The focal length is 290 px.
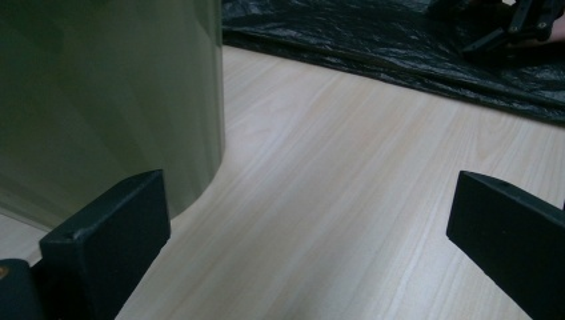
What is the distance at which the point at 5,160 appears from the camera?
0.343 ft

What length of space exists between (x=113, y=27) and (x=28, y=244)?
0.613 feet

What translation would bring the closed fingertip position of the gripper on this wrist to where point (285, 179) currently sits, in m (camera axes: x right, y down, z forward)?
(-0.007, 0.008, 0.124)

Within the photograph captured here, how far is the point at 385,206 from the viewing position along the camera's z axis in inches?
8.96

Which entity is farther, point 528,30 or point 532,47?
point 532,47

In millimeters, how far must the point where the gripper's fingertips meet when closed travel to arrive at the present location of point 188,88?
79

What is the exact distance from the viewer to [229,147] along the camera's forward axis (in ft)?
0.83

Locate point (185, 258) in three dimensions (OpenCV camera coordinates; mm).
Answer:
(-66, 67, 198)

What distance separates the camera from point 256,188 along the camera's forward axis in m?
0.23

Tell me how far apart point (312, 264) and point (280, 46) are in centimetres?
24.3

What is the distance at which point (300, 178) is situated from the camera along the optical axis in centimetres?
23.8

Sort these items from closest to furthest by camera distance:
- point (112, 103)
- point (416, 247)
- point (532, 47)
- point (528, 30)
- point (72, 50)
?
point (72, 50) < point (112, 103) < point (416, 247) < point (528, 30) < point (532, 47)

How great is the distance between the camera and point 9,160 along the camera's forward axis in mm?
105

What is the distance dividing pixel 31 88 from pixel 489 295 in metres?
0.27

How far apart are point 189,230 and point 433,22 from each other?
1.260ft

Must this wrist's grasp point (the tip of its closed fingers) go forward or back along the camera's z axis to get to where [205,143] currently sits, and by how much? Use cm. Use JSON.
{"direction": "forward", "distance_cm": 7.9}

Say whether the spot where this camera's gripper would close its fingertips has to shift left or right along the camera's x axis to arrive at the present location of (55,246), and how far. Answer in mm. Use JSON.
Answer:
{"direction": "left", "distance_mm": 51}

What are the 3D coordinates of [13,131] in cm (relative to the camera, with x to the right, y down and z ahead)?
(-9.1, -1.0, 9.7)

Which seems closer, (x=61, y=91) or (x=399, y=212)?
(x=61, y=91)

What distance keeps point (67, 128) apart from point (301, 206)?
158mm

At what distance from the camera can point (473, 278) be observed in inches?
7.86

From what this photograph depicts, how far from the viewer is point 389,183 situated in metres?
0.24

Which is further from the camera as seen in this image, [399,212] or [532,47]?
[532,47]

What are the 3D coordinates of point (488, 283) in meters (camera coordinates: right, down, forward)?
(0.142, 0.085, 0.198)

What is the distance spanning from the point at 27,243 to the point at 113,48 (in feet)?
0.59

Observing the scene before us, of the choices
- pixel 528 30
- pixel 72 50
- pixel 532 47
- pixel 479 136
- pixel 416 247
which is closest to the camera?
pixel 72 50

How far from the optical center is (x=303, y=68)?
316 millimetres
